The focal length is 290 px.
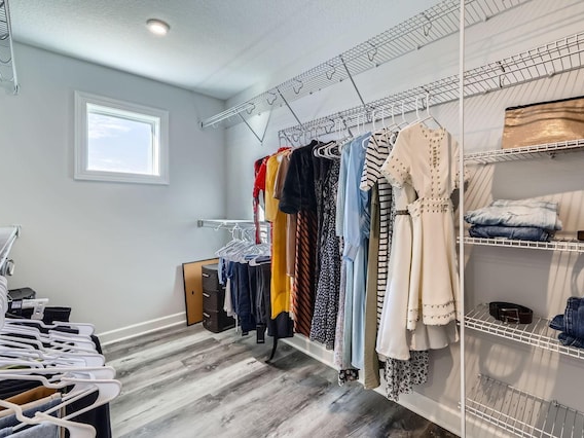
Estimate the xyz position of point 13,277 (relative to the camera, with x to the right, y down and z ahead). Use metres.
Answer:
(-2.06, 0.43, 2.24)

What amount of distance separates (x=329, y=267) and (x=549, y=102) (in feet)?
3.97

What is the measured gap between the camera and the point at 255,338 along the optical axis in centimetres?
267

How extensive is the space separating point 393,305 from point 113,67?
9.66ft

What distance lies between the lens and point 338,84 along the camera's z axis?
214 cm

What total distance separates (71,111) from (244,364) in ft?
8.08

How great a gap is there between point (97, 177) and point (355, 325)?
2.45 meters

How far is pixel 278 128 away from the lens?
8.75 feet

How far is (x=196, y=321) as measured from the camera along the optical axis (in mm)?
3102

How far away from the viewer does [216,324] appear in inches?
110

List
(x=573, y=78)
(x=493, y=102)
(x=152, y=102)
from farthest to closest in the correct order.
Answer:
(x=152, y=102) > (x=493, y=102) > (x=573, y=78)

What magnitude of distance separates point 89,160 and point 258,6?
1921 mm

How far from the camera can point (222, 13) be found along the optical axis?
186cm

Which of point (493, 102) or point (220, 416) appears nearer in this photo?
point (493, 102)

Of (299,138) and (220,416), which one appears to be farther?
(299,138)

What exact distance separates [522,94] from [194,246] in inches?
116

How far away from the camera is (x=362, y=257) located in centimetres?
143

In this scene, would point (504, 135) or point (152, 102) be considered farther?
point (152, 102)

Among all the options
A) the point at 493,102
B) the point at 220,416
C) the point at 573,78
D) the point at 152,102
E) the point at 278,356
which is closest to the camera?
the point at 573,78

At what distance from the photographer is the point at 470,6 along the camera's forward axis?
1398 millimetres

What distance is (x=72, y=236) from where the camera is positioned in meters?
2.48

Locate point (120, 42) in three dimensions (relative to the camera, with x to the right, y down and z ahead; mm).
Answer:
(-1257, -1297, 2197)

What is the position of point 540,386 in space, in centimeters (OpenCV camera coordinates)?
(110, 74, 126)
